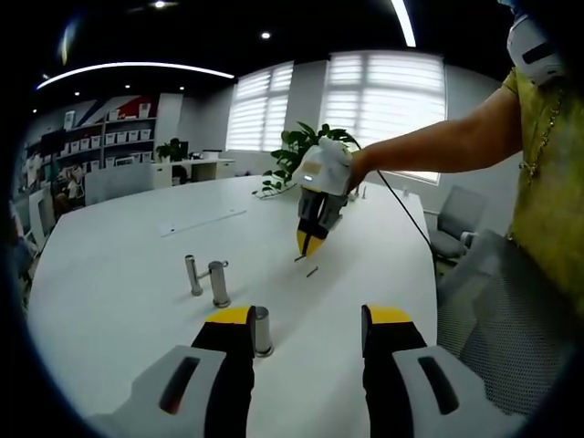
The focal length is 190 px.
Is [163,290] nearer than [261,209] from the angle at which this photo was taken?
Yes

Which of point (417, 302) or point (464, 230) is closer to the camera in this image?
point (417, 302)

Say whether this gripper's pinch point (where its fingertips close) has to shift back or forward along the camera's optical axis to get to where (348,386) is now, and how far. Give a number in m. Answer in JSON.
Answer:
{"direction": "forward", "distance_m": 0.026}

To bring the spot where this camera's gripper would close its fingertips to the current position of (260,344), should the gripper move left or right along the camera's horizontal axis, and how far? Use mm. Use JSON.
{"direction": "left", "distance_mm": 49}

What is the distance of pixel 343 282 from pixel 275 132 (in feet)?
10.805

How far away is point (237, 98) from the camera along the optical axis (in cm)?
343.4

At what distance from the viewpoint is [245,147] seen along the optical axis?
11.631 feet

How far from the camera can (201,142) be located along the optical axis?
4.377 m

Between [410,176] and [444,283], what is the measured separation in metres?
2.132

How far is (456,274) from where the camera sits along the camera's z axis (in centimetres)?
27.4

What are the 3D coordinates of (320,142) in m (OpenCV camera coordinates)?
(0.021, -0.106, 0.240)

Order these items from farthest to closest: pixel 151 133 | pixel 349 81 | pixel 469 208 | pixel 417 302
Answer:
pixel 151 133
pixel 349 81
pixel 469 208
pixel 417 302

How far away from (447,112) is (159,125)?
577.5 centimetres

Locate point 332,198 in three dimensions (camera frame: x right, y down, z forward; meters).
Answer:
(0.044, -0.039, 0.303)

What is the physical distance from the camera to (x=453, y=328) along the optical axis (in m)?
0.209

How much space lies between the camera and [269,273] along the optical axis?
32.4 centimetres

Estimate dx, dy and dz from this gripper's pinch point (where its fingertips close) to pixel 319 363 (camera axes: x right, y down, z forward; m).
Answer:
(0.013, 0.096, 0.055)

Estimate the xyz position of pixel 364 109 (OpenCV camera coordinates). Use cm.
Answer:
(79.1, -151.1, 215.7)

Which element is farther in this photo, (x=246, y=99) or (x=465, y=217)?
(x=246, y=99)

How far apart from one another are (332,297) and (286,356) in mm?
126

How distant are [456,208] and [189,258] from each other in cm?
197.8

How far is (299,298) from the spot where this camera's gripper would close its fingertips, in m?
0.167

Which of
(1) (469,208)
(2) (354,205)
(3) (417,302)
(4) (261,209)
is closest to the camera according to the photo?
(3) (417,302)

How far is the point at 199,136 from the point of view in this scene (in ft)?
14.374

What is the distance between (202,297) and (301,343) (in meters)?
0.156

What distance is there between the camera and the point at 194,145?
177.27 inches

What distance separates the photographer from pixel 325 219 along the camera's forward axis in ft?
1.036
